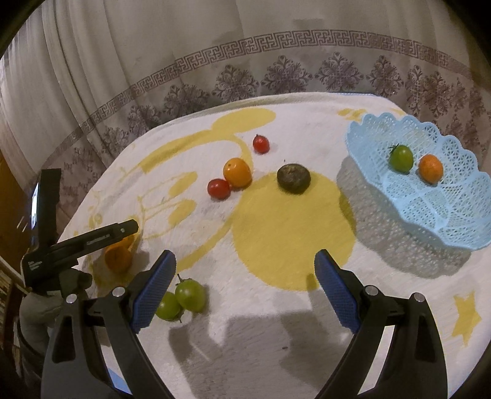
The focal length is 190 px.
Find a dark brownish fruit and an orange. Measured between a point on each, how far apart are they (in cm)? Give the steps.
Dark brownish fruit: at (294, 176), depth ≈ 21.1 cm
Orange: at (237, 175), depth ≈ 23.1 cm
Offset across the image ≈ 6.5 cm
Depth offset = 23.1 - 21.1 = 2.0 cm
Straight-line distance = √(offset across the image² + depth offset²) = √(6.5² + 2.0²) = 6.8 cm
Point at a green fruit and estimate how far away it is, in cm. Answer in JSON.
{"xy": [190, 292], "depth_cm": 14.7}
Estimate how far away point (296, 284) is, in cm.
14.9
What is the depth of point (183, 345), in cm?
13.1
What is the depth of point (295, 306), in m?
0.14
